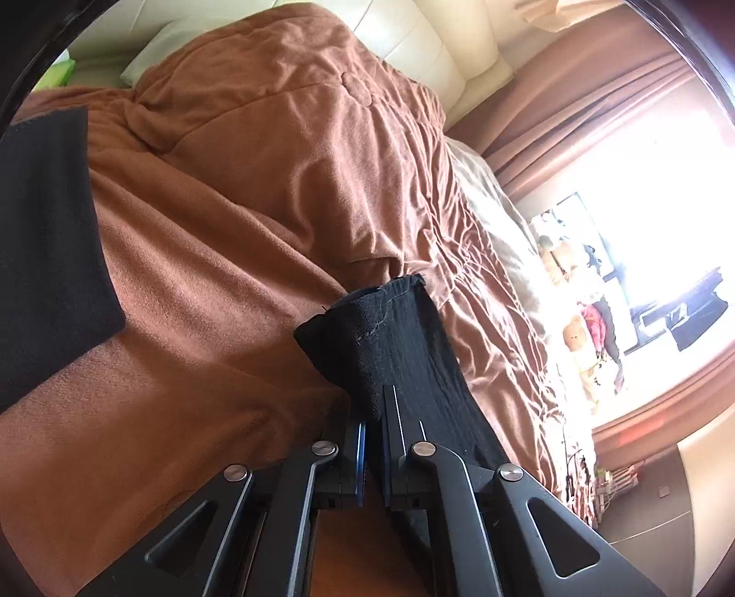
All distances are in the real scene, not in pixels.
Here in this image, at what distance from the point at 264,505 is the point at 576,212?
2.360 meters

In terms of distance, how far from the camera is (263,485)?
0.065 m

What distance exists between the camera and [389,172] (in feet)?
0.954

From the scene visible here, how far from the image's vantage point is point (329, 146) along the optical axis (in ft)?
0.694

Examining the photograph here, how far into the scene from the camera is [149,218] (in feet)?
0.520

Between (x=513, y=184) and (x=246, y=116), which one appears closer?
(x=246, y=116)

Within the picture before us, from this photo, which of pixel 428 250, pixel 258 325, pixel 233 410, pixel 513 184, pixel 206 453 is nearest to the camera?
pixel 206 453

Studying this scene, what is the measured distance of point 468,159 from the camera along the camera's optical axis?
0.756 metres

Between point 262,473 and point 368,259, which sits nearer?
point 262,473

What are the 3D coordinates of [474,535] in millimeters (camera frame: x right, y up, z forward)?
(22, -46, 44)

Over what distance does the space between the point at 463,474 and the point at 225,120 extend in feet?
0.907

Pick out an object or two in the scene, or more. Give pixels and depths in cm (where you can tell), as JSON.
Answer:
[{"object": "pant leg", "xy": [390, 340]}, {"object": "brown blanket", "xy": [239, 257], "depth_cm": 20.9}, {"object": "cream padded headboard", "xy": [440, 46]}]

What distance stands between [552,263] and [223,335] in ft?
4.728

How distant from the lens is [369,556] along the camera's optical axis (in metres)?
0.165

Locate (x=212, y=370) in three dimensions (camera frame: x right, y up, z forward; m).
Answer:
(-0.103, -0.035, 0.166)

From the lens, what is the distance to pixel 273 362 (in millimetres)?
202

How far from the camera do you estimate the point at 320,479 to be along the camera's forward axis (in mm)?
68

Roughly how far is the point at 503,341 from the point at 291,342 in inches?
17.13
